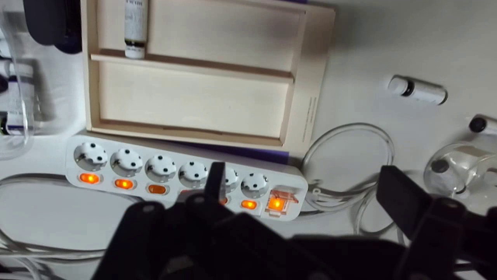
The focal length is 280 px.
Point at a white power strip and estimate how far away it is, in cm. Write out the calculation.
Position in the image: (150, 169)
Opposite edges: (66, 155), (303, 200)
Span in the image = √((303 - 66)² + (200 - 155)²) = 241 px
True span ≈ 31.3 cm
Distance from the camera = focal length · true span / span in the image = 280 · 31.3 / 241 = 36.4 cm
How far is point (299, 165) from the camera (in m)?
0.433
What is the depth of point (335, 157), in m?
0.436
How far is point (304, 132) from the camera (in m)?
0.385
